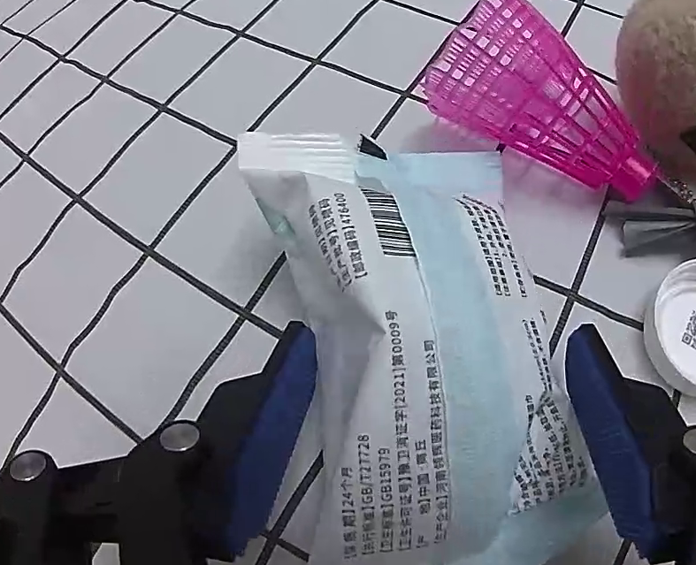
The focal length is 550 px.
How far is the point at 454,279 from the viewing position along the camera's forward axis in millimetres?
107

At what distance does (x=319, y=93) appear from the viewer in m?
0.184

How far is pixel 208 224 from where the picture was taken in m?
0.163

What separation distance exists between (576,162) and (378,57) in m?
0.088

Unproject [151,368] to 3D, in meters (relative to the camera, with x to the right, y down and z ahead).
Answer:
(-0.055, 0.025, 0.144)

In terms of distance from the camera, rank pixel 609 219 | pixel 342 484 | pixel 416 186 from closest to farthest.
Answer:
pixel 342 484 < pixel 416 186 < pixel 609 219

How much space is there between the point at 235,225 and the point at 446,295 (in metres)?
0.081

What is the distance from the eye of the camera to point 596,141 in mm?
137

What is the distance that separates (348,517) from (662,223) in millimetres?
119

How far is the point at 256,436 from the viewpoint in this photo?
0.087 metres

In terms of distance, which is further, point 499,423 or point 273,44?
point 273,44

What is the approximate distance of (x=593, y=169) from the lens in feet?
0.465

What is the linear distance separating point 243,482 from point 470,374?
0.047 metres

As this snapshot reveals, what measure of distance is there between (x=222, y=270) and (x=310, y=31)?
10.8 cm

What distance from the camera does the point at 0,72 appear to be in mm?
212

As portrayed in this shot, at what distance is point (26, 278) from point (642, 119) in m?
0.203

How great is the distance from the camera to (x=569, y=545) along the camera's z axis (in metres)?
0.113

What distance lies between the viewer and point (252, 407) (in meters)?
0.092

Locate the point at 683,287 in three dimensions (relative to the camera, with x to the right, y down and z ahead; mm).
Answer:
(97, 4, 137)

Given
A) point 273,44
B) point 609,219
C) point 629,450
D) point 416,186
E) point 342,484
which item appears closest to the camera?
point 629,450

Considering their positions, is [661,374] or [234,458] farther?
[661,374]

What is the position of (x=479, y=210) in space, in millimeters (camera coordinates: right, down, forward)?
(30, -16, 123)

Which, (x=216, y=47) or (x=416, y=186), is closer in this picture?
(x=416, y=186)
